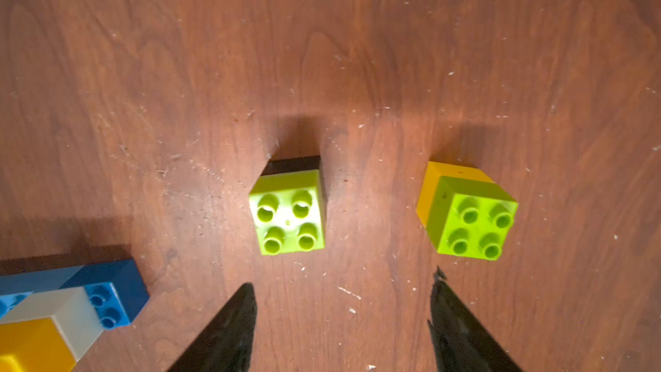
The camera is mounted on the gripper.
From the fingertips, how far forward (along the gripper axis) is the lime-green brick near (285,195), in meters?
~0.038 meters
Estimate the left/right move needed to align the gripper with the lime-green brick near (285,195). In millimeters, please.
left 31 millimeters
